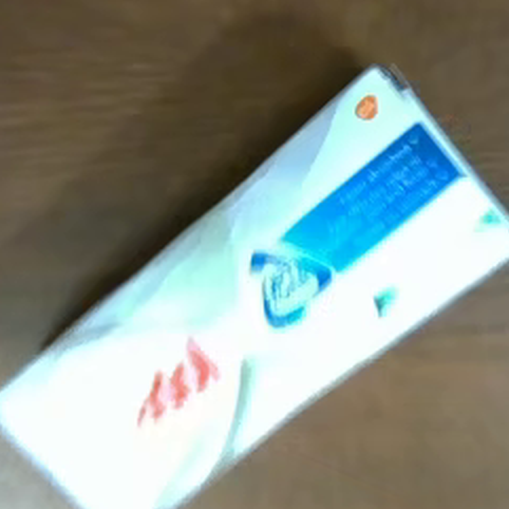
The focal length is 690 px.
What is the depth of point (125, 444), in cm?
16.2
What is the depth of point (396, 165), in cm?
13.6
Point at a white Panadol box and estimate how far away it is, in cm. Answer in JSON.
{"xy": [364, 229], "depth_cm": 14.0}
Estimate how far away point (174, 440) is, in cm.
16.1
